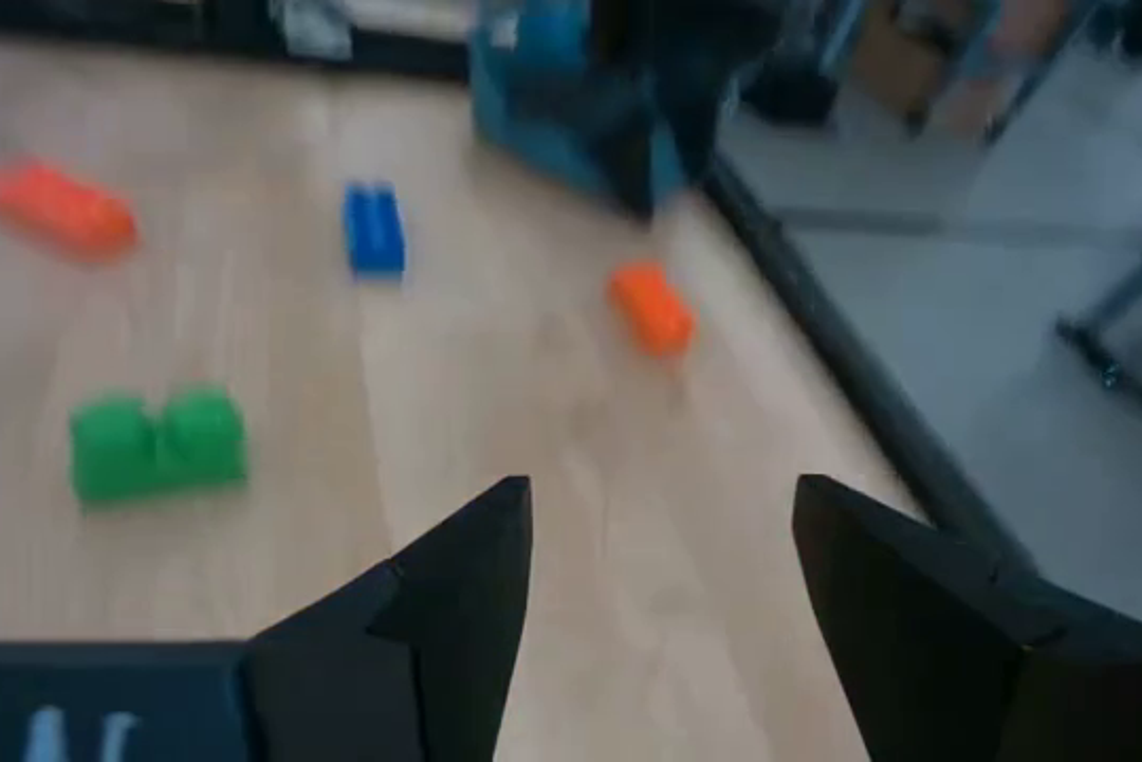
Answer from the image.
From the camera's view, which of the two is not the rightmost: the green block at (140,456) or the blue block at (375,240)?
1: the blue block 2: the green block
2

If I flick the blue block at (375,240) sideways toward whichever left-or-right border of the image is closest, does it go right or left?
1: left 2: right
1

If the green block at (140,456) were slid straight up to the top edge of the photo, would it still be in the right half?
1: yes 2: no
2

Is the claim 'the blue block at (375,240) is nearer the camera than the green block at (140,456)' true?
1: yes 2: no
2

